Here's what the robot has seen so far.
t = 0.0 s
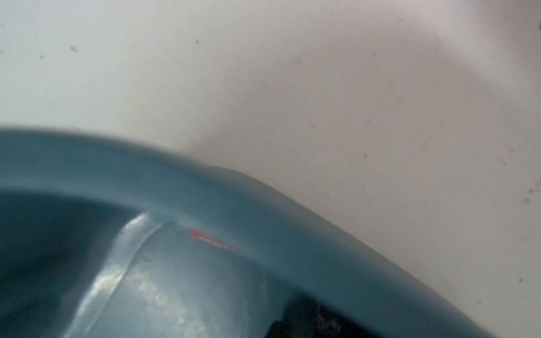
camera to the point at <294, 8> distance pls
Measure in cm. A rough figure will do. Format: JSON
{"value_cm": 9}
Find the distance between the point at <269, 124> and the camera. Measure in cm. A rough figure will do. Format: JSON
{"value_cm": 9}
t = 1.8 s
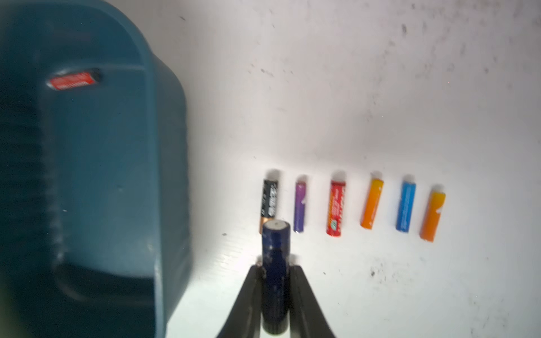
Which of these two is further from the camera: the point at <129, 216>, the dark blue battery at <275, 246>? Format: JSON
{"value": "point at <129, 216>"}
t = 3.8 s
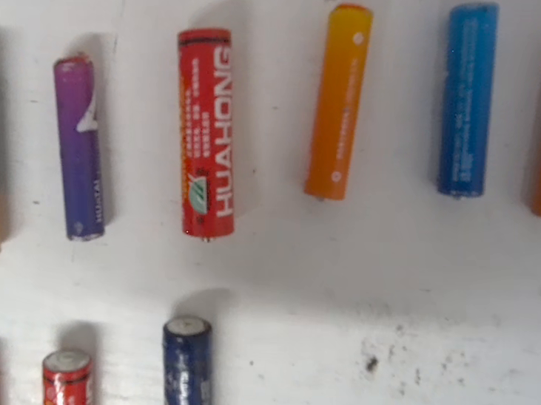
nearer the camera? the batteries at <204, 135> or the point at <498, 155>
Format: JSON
{"value": "batteries at <204, 135>"}
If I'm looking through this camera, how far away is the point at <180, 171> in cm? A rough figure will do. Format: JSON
{"value_cm": 13}
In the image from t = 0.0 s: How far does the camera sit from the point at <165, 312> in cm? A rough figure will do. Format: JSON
{"value_cm": 10}
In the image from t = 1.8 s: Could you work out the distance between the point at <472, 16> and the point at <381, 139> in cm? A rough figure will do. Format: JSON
{"value_cm": 12}
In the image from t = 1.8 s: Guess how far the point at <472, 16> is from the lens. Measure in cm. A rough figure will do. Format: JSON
{"value_cm": 16}
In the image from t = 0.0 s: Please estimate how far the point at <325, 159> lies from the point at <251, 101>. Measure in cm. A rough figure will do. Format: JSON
{"value_cm": 3}
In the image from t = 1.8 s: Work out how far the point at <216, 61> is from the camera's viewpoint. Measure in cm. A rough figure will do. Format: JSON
{"value_cm": 17}
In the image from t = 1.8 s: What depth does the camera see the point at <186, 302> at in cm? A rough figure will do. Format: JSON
{"value_cm": 19}
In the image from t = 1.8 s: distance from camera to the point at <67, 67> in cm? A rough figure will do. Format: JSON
{"value_cm": 17}
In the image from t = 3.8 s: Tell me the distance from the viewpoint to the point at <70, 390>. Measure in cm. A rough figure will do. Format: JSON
{"value_cm": 12}
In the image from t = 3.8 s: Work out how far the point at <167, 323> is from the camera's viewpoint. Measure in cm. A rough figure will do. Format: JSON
{"value_cm": 13}
